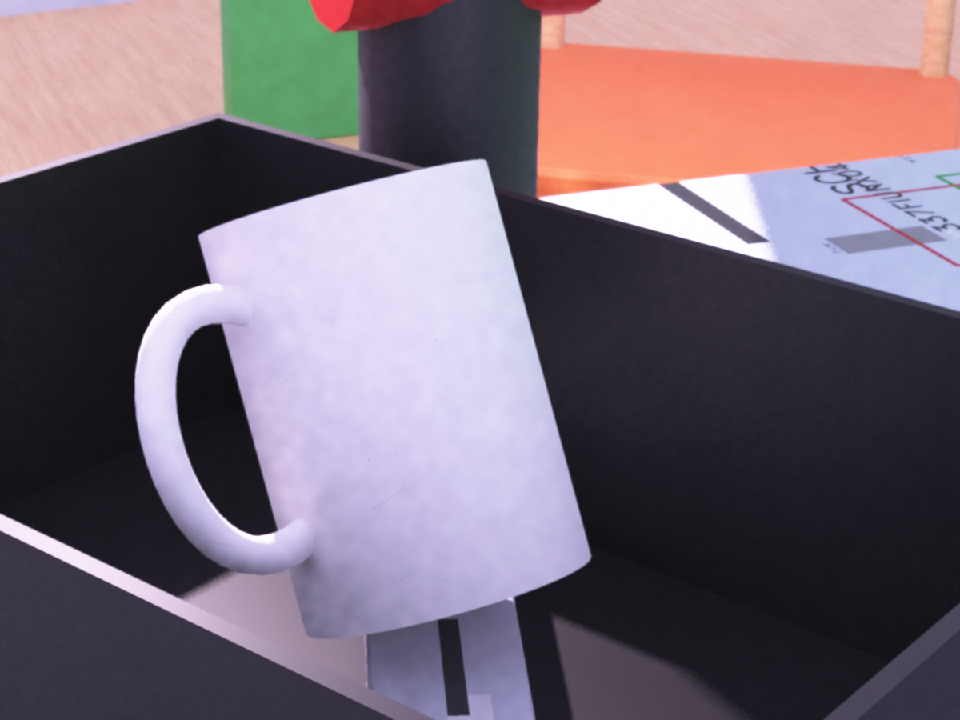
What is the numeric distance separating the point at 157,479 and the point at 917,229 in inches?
23.35

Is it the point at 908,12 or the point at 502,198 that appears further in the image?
the point at 908,12

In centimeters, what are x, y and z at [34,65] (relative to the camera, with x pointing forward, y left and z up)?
(365.8, 81.5, 54.0)

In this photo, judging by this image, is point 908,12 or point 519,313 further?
point 908,12

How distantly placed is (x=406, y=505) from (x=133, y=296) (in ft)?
0.84

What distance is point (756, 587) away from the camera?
25.26 inches

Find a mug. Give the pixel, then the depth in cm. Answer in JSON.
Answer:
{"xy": [375, 405], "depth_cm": 49.9}

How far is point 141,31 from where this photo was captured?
3896mm

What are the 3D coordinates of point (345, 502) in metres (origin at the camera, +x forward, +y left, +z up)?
(0.504, 0.034, -0.036)

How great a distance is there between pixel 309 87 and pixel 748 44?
1.05 meters

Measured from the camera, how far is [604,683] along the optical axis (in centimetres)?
60.3

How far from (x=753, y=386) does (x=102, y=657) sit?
256mm

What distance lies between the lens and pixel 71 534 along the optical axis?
26.93 inches

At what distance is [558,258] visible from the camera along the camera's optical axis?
652mm

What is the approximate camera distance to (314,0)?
2.474 feet

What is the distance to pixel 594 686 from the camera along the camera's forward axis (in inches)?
23.69

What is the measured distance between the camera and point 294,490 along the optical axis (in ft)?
1.69

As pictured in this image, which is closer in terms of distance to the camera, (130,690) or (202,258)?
(130,690)
